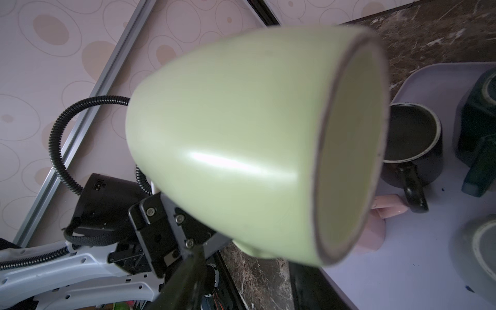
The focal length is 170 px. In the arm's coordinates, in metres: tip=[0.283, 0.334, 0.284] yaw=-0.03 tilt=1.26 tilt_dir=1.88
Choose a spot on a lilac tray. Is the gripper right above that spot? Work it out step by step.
Lilac tray: pixel (403, 277)
Going straight down, the gripper lands at: (379, 276)
Gap right in the picture ≈ 0.027 m
Gap up in the picture ≈ -0.002 m
Picture right, in the arm's axes = (cos(yaw), sin(yaw)) = (cos(-0.03), sin(-0.03)) = (1.000, -0.030)
Picture up, in the arm's axes = (-sin(yaw), cos(yaw)) = (0.030, 1.000)
Move = gap right × picture right + gap up × picture up = 0.027 × (1.000, -0.030) + (-0.002) × (0.030, 1.000) = (0.027, -0.003) m
Goal = tip + move = (0.283, 0.334) + (0.027, -0.003) = (0.310, 0.331) m
Distance to move = √(0.027² + (-0.003)²) = 0.027 m
Lined up (within 0.02 m)? 0.027 ≥ 0.02, so no
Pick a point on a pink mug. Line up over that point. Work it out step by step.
Pink mug: pixel (388, 204)
Going straight down, the gripper lands at: (379, 276)
Gap right in the picture ≈ 0.052 m
Gap up in the picture ≈ 0.066 m
Picture right, in the arm's axes = (cos(yaw), sin(yaw)) = (cos(-0.03), sin(-0.03)) = (1.000, -0.030)
Picture up, in the arm's axes = (-sin(yaw), cos(yaw)) = (0.030, 1.000)
Move = gap right × picture right + gap up × picture up = 0.052 × (1.000, -0.030) + 0.066 × (0.030, 1.000) = (0.054, 0.064) m
Goal = tip + move = (0.283, 0.334) + (0.054, 0.064) = (0.337, 0.398) m
Distance to move = √(0.054² + 0.064²) = 0.084 m
Lined up before moving (within 0.02 m)? 0.084 ≥ 0.02, so no
